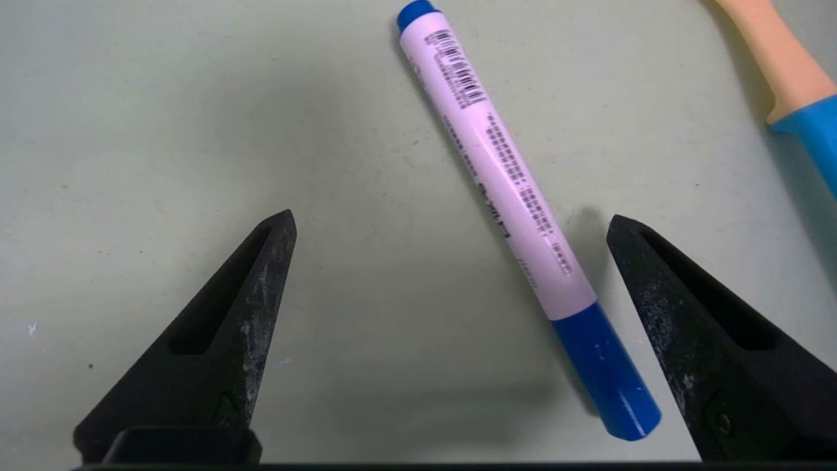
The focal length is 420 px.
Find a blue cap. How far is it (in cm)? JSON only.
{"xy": [629, 413], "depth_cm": 11.9}
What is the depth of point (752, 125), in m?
0.134
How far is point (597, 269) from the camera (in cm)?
13.5
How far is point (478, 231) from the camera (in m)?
0.139
